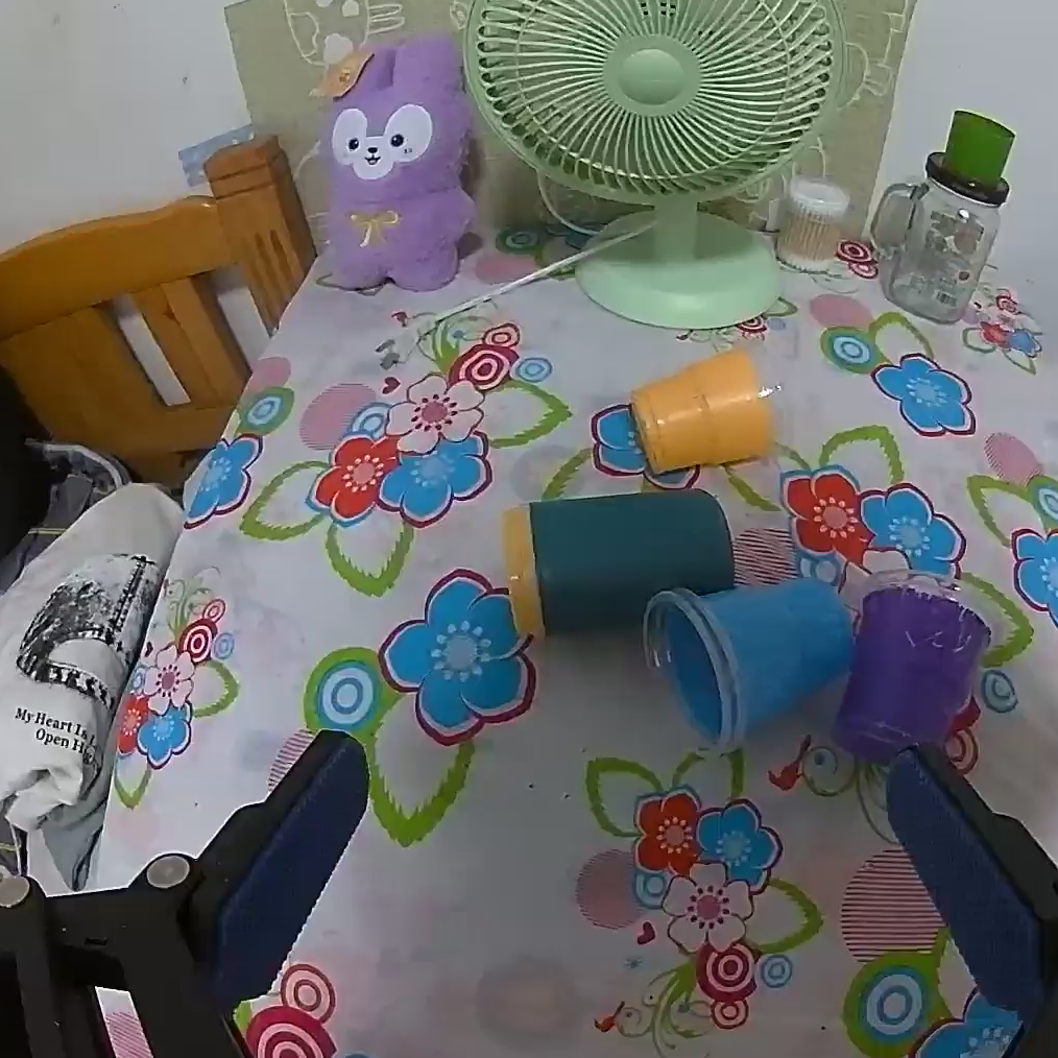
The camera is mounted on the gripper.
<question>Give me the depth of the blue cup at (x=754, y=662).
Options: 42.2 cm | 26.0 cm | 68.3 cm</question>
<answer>26.0 cm</answer>
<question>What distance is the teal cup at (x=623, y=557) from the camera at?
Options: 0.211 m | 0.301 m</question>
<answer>0.301 m</answer>
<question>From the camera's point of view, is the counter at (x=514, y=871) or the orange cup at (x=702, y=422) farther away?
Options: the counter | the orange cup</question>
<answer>the orange cup</answer>
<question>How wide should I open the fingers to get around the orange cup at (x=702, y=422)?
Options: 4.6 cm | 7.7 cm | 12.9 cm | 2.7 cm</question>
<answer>7.7 cm</answer>
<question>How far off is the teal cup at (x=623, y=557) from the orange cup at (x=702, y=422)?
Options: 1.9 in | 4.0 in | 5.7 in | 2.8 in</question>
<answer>4.0 in</answer>
